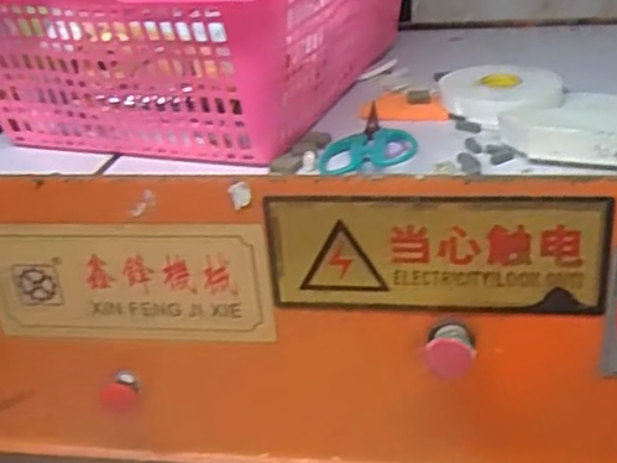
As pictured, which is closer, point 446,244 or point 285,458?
point 446,244

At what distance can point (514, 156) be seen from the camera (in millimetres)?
643

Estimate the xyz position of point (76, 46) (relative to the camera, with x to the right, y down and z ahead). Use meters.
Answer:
(-0.206, -0.164, 0.664)

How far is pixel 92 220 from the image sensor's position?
0.670 meters

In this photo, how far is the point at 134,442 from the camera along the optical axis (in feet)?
2.550

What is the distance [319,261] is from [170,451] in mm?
276

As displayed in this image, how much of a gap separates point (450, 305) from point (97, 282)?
0.322 m

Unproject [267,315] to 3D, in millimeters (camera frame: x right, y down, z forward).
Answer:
(-37, 75, 685)

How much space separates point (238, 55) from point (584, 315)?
36.2 centimetres

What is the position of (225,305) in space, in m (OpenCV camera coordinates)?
(-0.075, 0.067, 0.690)

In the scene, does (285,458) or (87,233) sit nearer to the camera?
(87,233)

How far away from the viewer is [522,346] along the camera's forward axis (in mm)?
651

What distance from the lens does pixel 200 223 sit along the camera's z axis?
652mm

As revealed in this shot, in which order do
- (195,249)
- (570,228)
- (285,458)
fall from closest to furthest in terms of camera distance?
(570,228) < (195,249) < (285,458)

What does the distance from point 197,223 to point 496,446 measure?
13.43 inches

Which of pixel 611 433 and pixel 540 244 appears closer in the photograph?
pixel 540 244

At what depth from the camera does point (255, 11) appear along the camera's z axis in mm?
593

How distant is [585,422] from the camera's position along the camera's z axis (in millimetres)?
671

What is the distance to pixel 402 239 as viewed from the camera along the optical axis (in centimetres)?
62.5

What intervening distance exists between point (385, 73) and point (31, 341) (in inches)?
19.18

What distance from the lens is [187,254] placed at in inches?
26.35

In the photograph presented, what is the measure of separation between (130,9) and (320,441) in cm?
43.8

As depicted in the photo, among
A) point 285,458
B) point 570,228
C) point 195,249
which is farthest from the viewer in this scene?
point 285,458
